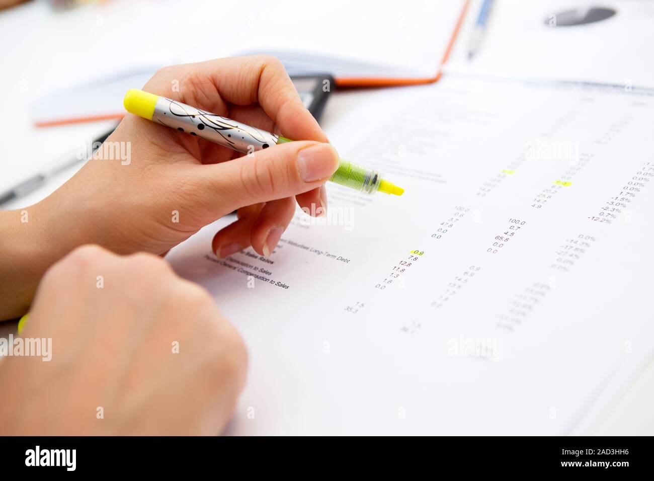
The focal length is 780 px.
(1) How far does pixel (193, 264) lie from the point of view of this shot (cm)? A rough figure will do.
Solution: 36
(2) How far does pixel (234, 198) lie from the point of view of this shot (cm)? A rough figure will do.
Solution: 32
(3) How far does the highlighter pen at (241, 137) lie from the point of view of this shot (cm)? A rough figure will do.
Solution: 33
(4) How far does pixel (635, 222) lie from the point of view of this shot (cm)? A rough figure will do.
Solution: 32
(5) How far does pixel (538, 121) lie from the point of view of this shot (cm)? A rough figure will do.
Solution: 41
